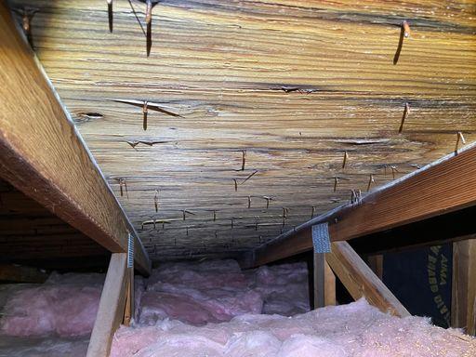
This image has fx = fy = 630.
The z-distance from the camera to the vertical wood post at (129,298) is 205.6 centimetres.
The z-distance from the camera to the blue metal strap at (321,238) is 208.3 centimetres.
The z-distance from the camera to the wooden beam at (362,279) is 186.5 centimetres.
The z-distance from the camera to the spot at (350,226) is 188.4 centimetres.
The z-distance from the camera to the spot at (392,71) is 122.4 centimetres.
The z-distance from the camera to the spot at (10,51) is 107.6 centimetres.
